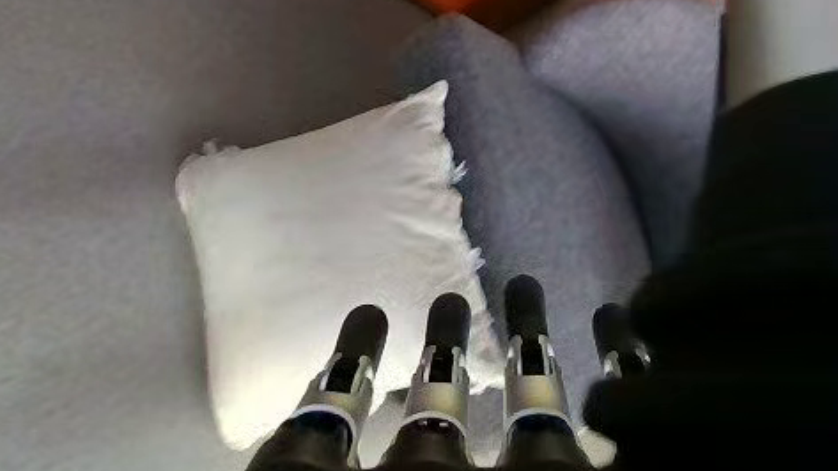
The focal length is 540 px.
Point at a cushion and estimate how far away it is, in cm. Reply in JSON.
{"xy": [333, 220], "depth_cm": 64.3}
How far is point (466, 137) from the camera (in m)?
0.760
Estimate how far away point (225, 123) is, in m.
0.876
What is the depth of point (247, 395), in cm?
65.9
